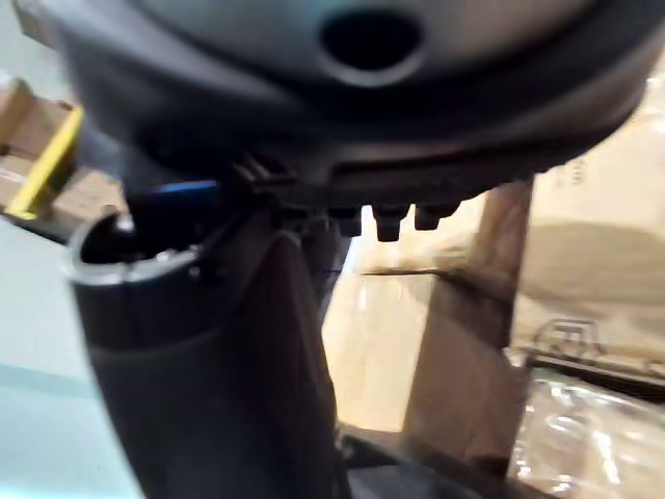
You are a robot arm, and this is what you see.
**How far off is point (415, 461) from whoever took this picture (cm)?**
12.6 cm

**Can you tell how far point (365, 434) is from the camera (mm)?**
141 mm

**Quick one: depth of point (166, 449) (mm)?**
55 mm

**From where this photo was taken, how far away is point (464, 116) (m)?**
0.050 m

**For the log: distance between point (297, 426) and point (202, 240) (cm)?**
4.1 cm

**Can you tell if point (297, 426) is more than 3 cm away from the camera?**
yes

